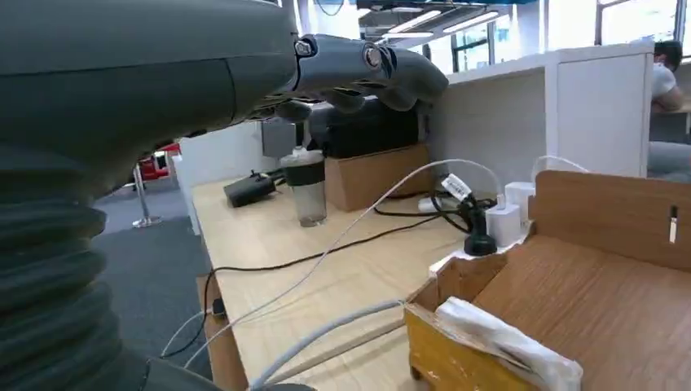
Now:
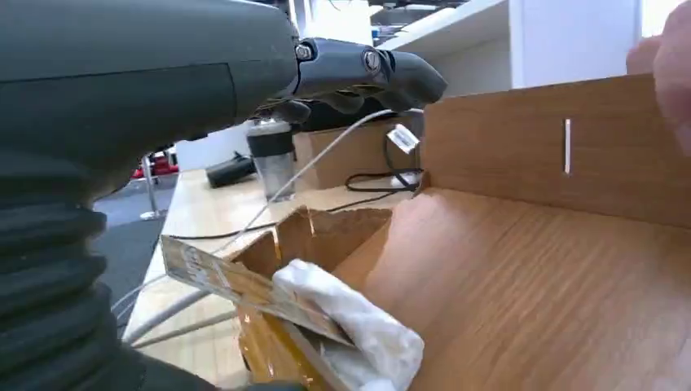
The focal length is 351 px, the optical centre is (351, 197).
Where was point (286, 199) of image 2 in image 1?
[320, 223]
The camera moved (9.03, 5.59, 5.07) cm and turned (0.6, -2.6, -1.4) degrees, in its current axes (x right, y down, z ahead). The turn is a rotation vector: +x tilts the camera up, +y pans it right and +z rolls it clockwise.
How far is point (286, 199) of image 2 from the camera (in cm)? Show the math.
In image 1: (320, 223)
Lens distortion: small
Without the rotation = (320, 223) rotated by (-0.6, 2.6, 1.4) degrees = (335, 226)
Disparity in x = 335 - 286 = 49 px
Pixels from centre = 335 - 351 = -16 px
Depth = (focal length * move right - pixels from centre * move ahead) / disparity = (351 * 9.03 - (-16) * 5.07) / 49 = (3169.53 - (-81.12)) / 49 = 3250.65 / 49 = 66.3 cm
